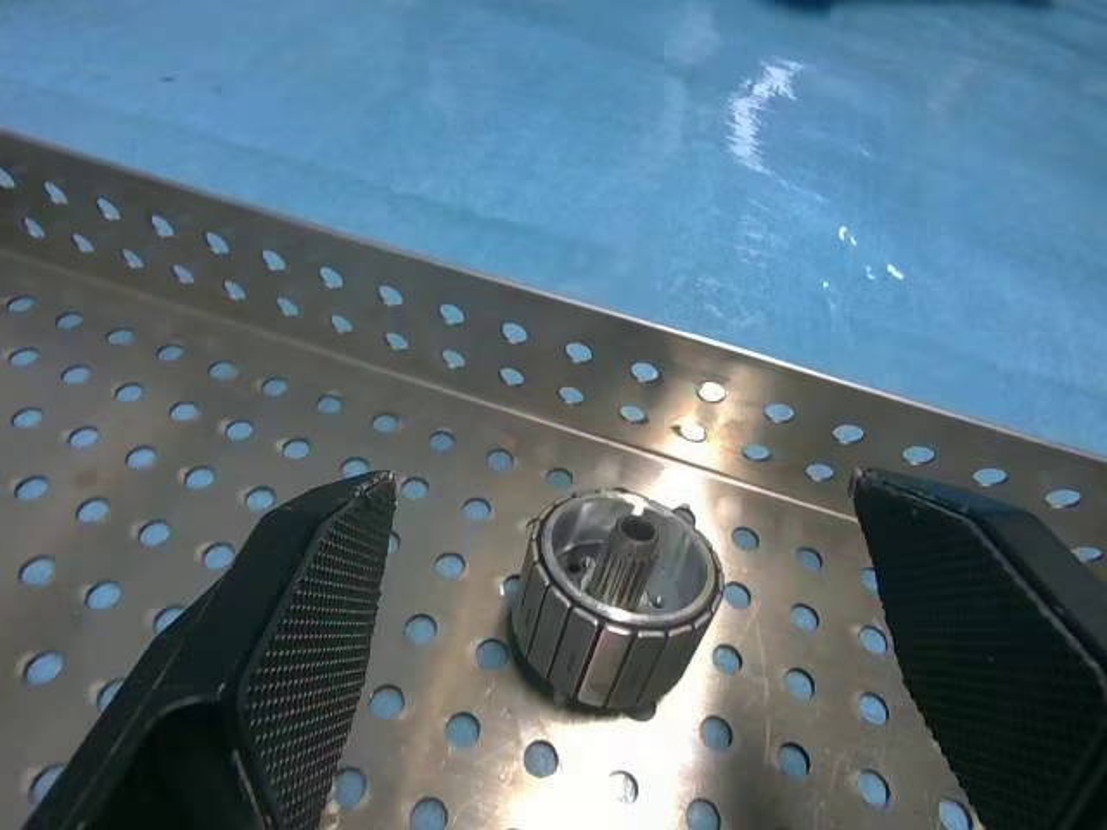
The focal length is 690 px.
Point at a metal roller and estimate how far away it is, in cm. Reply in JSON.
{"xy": [620, 595], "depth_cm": 11.1}
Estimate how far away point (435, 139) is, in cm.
22.7
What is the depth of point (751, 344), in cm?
18.4
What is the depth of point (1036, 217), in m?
0.241
